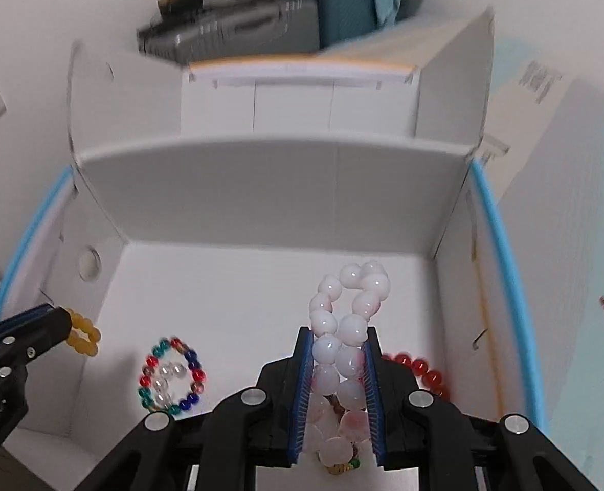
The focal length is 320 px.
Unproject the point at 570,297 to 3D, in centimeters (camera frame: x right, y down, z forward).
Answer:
(27.3, 5.1, 23.3)

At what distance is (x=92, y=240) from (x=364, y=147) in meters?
0.265

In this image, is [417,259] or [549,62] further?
[549,62]

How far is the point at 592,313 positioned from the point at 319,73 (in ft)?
1.462

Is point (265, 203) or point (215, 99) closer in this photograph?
point (265, 203)

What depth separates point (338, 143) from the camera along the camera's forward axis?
0.200m

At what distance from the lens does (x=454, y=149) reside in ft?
0.617

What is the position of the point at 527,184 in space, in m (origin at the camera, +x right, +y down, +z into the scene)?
(0.307, -0.089, 0.348)

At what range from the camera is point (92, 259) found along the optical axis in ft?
0.869

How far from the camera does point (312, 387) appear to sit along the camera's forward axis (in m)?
0.103

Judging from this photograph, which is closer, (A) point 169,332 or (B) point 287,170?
(B) point 287,170

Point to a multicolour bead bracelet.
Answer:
(172, 375)

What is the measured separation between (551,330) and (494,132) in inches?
14.34

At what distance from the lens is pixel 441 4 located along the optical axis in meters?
0.831

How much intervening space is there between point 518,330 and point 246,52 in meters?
0.763

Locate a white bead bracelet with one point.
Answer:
(350,316)

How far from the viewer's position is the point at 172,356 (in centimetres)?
23.6

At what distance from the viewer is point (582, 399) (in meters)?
0.167

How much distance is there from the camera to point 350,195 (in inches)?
9.16
